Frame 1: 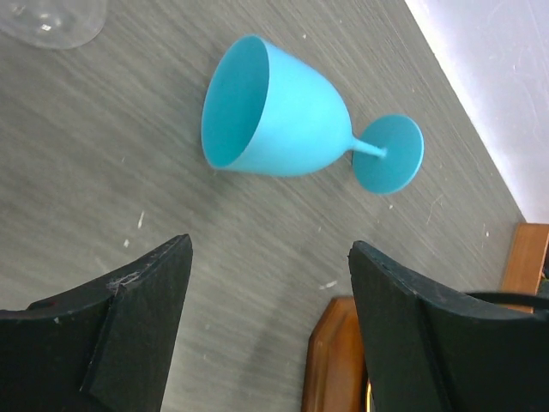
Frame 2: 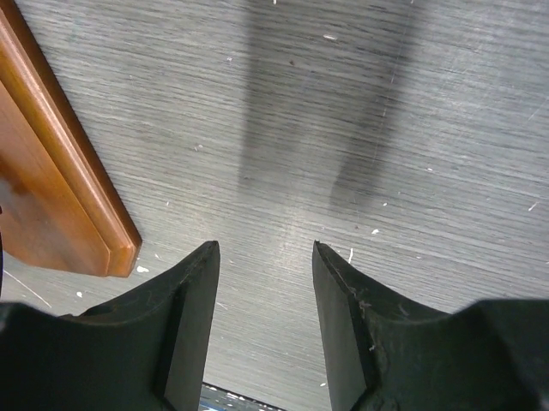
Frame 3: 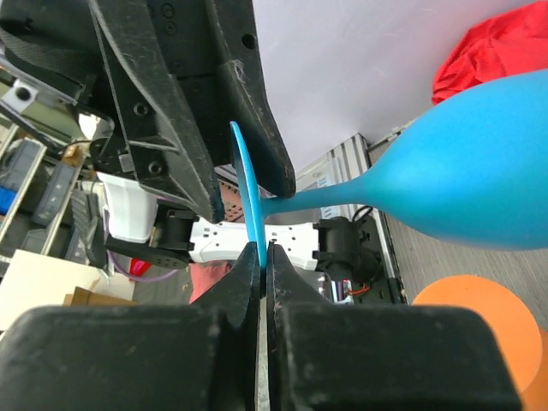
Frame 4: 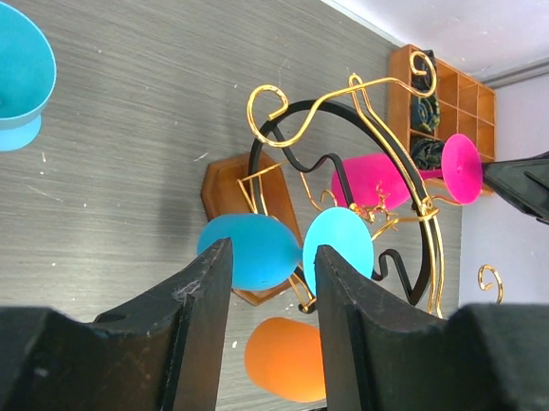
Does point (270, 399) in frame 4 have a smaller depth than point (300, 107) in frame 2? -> no
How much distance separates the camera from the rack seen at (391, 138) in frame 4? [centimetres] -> 32.7 centimetres
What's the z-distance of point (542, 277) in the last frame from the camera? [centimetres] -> 78.2 centimetres
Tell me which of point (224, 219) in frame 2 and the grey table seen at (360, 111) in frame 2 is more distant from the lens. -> point (224, 219) in frame 2
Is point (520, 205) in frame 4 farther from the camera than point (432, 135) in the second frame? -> yes
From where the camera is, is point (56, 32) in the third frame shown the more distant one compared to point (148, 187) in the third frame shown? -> yes
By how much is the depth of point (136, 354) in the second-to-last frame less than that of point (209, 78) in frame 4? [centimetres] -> 49.4 centimetres
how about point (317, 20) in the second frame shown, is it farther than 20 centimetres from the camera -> no
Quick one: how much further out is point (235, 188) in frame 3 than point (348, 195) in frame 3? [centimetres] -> 71.5 centimetres
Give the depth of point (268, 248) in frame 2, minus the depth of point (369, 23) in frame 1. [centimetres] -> -15.7 centimetres
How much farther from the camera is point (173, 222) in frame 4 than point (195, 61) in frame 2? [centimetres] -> 35.8 centimetres
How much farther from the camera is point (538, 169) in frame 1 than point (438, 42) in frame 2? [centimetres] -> 44.0 centimetres
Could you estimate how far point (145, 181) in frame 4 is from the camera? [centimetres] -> 47.0 centimetres
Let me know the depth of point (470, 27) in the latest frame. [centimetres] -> 73.0 centimetres
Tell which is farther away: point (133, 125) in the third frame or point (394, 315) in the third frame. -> point (133, 125) in the third frame
